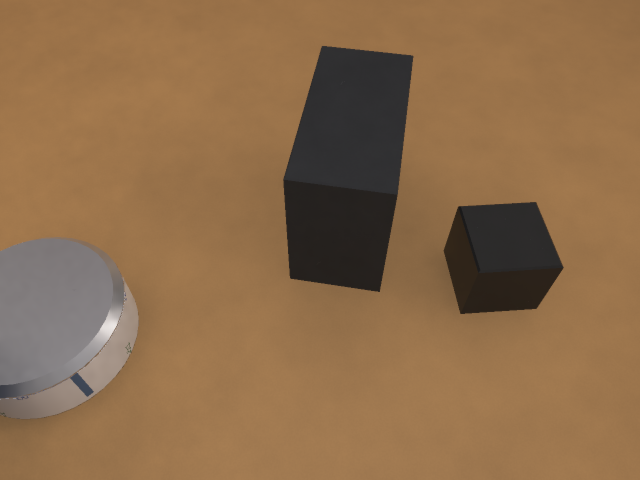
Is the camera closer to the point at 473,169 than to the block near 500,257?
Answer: No
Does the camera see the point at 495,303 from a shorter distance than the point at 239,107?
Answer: Yes
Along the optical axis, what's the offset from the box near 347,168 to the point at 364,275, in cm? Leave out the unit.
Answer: 4.6
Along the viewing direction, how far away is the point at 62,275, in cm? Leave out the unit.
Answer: 26.0
